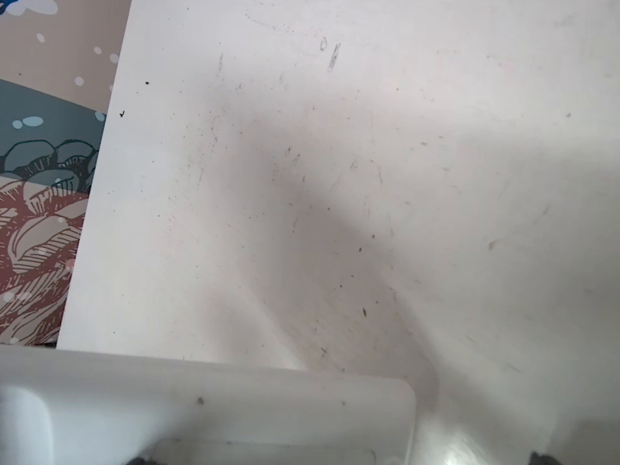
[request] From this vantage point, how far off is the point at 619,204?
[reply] 9 cm.
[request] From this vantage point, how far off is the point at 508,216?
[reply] 11 cm.
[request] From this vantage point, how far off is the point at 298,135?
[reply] 19 cm.
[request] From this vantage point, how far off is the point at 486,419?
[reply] 11 cm.
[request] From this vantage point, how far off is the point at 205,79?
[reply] 26 cm.
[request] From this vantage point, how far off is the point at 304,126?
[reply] 18 cm.
